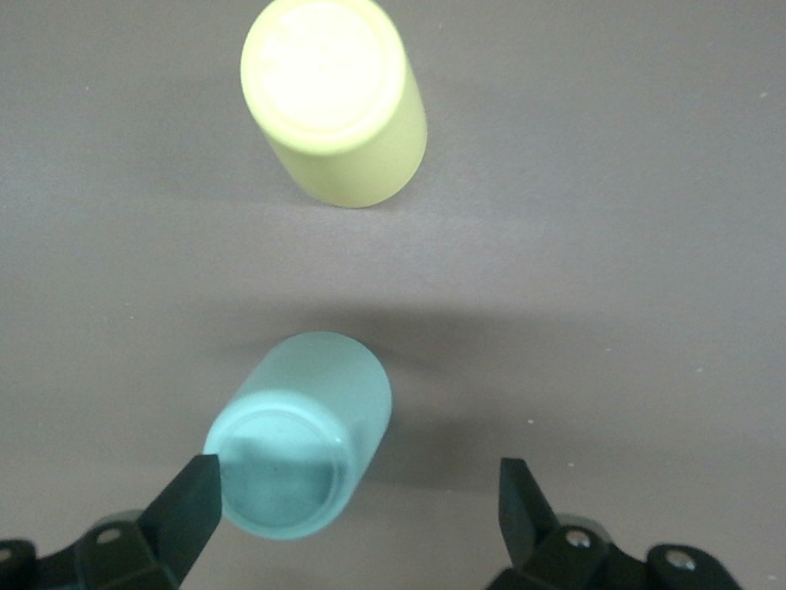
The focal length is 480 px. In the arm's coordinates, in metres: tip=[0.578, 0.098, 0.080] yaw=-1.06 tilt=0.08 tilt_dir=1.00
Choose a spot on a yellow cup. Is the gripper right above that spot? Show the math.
Yellow cup: at (334, 100)
Spot straight below the gripper: (365, 465)
Gap right in the image ~ -0.008 m
Gap up in the image ~ 0.125 m
Image right, in the arm's axes = (cos(yaw), sin(yaw)) = (cos(-1.06), sin(-1.06)) = (0.489, -0.872)
Image up, in the arm's axes = (-sin(yaw), cos(yaw)) = (0.872, 0.489)
Move = gap right * image right + gap up * image up = -0.008 * (0.489, -0.872) + 0.125 * (0.872, 0.489) = (0.105, 0.068) m
Goal = tip + move = (0.578, 0.098) + (0.105, 0.068) = (0.683, 0.166) m
Distance to move = sqrt(0.105**2 + 0.068**2) = 0.125 m
Lined up (within 0.02 m)? 0.125 >= 0.02, so no
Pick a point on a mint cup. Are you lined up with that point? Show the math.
Mint cup: at (302, 450)
Spot straight below the gripper: (365, 465)
Gap right in the image ~ -0.020 m
Gap up in the image ~ 0.010 m
Image right, in the arm's axes = (cos(yaw), sin(yaw)) = (cos(-1.06), sin(-1.06)) = (0.489, -0.872)
Image up, in the arm's axes = (-sin(yaw), cos(yaw)) = (0.872, 0.489)
Move = gap right * image right + gap up * image up = -0.020 * (0.489, -0.872) + 0.010 * (0.872, 0.489) = (-0.001, 0.022) m
Goal = tip + move = (0.578, 0.098) + (-0.001, 0.022) = (0.577, 0.120) m
Distance to move = sqrt((-0.001)**2 + 0.022**2) = 0.022 m
Lined up (within 0.02 m)? 0.022 >= 0.02, so no
